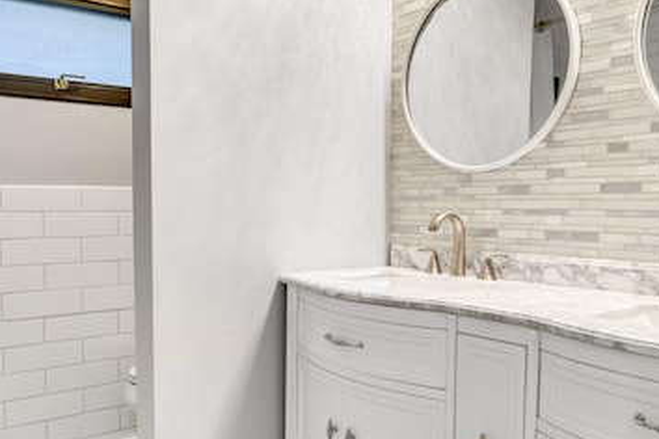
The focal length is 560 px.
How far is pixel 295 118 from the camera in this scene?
6.10 feet

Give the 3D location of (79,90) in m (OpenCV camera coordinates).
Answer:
(-1.12, -0.58, 2.36)

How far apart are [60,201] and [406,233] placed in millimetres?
1420

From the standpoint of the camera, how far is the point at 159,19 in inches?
60.2

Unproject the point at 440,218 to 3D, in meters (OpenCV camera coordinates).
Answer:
(0.33, -0.01, 1.77)

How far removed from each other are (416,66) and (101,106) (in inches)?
54.9

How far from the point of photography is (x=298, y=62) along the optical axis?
1853mm

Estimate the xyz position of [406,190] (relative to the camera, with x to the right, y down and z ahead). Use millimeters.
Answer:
(283, -115, 2137)

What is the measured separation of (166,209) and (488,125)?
3.56 ft

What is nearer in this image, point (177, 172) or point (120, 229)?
point (177, 172)

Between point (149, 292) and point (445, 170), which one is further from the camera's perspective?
point (445, 170)

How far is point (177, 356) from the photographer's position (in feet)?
5.42

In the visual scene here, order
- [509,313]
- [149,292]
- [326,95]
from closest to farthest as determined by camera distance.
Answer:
[509,313] → [149,292] → [326,95]

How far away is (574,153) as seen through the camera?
66.9 inches

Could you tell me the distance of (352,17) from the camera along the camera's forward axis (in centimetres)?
200

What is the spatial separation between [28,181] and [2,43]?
59 centimetres

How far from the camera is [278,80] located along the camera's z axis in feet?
5.92

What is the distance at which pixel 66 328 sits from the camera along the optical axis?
2.30m

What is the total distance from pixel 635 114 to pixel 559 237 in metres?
0.40

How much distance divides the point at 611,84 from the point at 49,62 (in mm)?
2146

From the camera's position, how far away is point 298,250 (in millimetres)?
1905

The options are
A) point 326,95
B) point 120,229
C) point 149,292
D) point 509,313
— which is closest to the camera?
point 509,313

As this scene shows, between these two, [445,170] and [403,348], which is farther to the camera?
[445,170]
